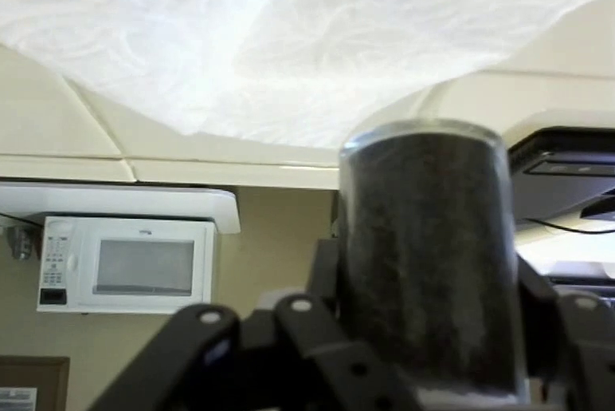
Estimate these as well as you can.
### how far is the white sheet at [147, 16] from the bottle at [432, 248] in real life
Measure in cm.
Close to 10.8 cm.

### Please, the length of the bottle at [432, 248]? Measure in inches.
I'd say 2.3 in.

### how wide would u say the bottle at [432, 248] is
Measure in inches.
Something like 1.6 in.

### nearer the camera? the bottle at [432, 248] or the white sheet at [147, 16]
It's the bottle.

